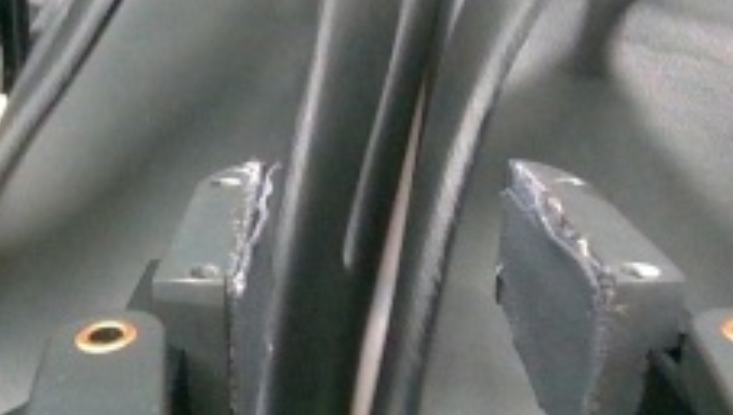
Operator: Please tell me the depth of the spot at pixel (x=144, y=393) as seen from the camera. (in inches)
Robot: Approximately 2.4 in.
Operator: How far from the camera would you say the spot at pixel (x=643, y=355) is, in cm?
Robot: About 7.7 cm.
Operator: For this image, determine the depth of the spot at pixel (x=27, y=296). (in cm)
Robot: Looks like 18.3 cm.
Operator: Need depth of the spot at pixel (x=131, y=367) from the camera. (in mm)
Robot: Estimated at 65 mm.
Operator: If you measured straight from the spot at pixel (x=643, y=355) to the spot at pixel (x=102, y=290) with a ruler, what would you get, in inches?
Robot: Just about 5.6 in.
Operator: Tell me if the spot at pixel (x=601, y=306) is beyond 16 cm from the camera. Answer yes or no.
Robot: No.
